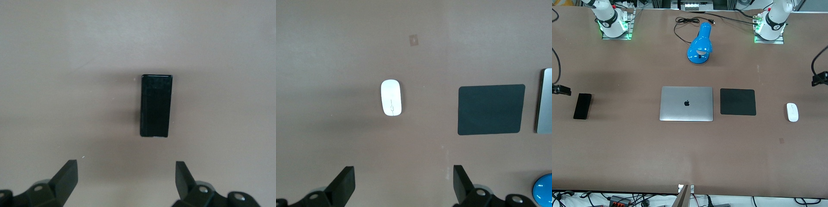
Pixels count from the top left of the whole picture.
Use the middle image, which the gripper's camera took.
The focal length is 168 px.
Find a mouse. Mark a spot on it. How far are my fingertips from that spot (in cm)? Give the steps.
Where the fingertips would meet: at (404, 168), depth: about 16.4 cm
Mouse: at (391, 98), depth: about 51.3 cm
Forward = object depth - fingertip depth = 51.3 - 16.4 = 34.9 cm
Right of the fingertips: about -6.2 cm
Down from the fingertips: about -8.3 cm
Distance = sqrt(forward^2 + right^2 + down^2) = sqrt(34.9^2 + (-6.2)^2 + (-8.3)^2) = 36.4 cm
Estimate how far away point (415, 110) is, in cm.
53.2
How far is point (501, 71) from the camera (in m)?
0.499
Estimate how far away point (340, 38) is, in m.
0.474
